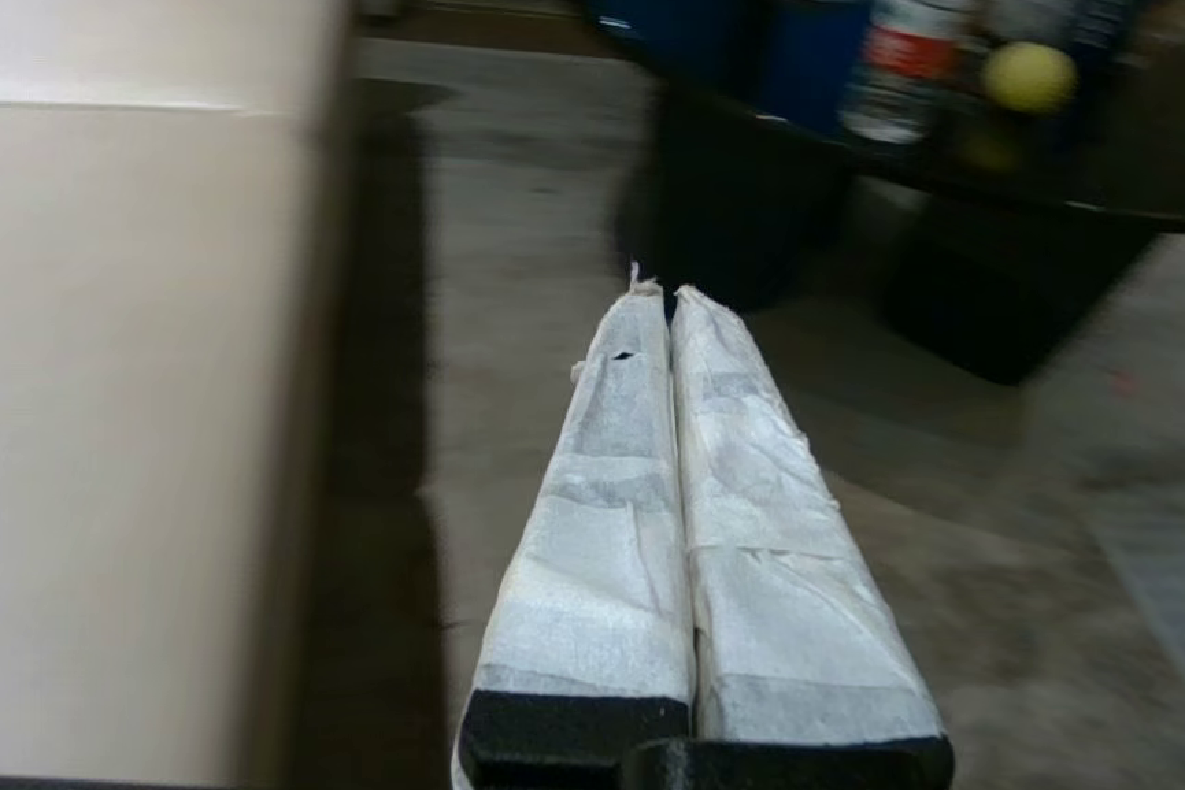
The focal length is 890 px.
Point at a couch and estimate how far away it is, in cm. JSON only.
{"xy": [29, 99], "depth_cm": 64.5}
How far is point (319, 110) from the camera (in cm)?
73.5
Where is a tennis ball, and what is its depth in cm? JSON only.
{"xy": [1028, 71], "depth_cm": 84.1}
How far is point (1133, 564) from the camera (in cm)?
103.5
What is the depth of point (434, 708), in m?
0.785
